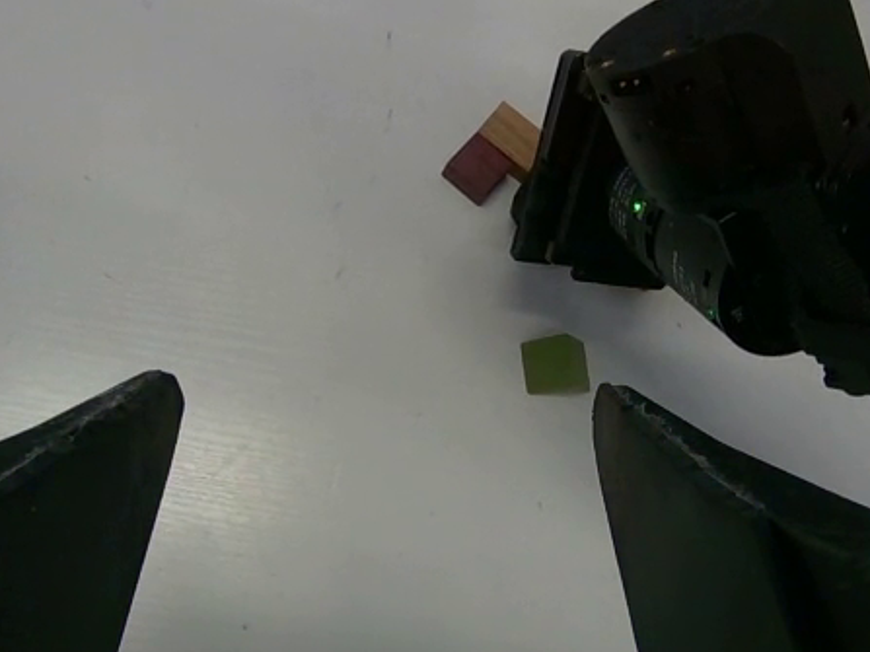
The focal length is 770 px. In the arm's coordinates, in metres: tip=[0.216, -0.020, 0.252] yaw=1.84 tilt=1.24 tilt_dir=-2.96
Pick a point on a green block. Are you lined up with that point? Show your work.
Green block: pixel (553, 361)
Spot straight below the gripper: (276, 510)
Offset right in the picture ~ 0.143 m
Offset up in the picture ~ 0.082 m
Picture right, in the arm's axes = (cos(yaw), sin(yaw)) = (cos(1.84), sin(1.84)) = (-0.266, 0.964)
Picture up, in the arm's axes = (-sin(yaw), cos(yaw)) = (-0.964, -0.266)
Move = offset right * picture right + offset up * picture up = 0.143 * (-0.266, 0.964) + 0.082 * (-0.964, -0.266) = (-0.117, 0.116) m
Goal = tip + move = (0.216, -0.020) + (-0.117, 0.116) = (0.099, 0.096) m
Length of the move = sqrt((-0.117)**2 + 0.116**2) = 0.165 m
Lined up (within 0.02 m)? 0.165 >= 0.02, so no
